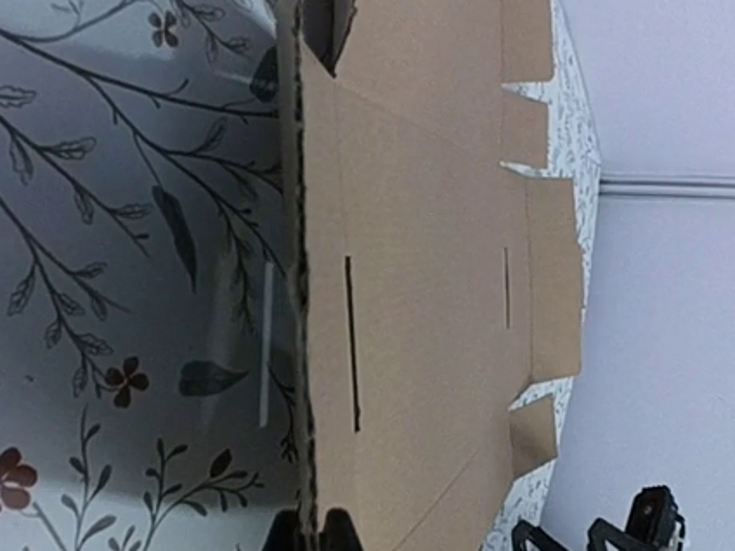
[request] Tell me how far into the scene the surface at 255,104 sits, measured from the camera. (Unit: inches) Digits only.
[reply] 7.6
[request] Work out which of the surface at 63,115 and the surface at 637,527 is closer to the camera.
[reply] surface at 63,115
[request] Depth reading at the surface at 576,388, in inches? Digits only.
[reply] 33.3
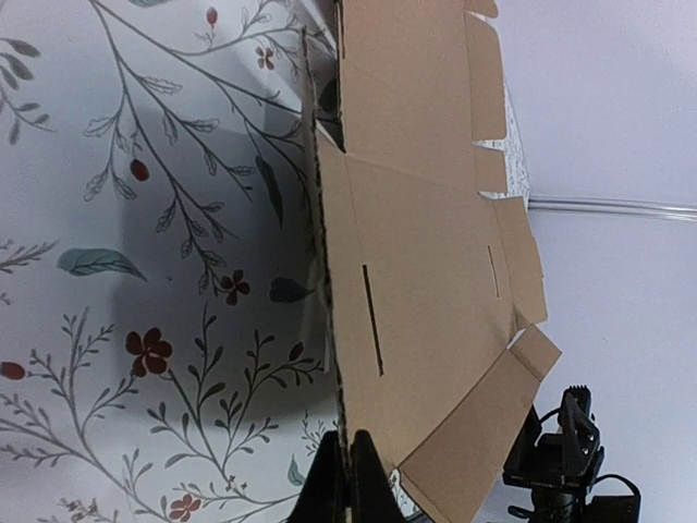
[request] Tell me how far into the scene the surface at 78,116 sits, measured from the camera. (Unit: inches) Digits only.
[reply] 3.5
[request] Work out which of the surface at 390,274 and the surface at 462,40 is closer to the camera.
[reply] surface at 390,274
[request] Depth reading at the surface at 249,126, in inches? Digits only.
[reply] 5.8
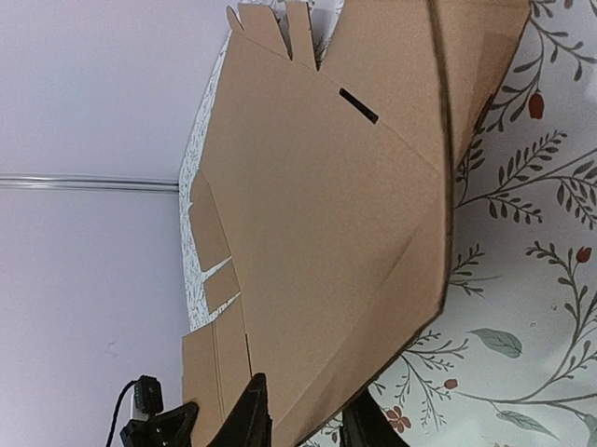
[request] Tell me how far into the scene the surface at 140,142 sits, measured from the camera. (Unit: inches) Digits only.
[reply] 27.8
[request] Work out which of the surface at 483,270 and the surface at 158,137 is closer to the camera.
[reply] surface at 483,270
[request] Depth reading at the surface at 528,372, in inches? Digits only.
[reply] 3.8
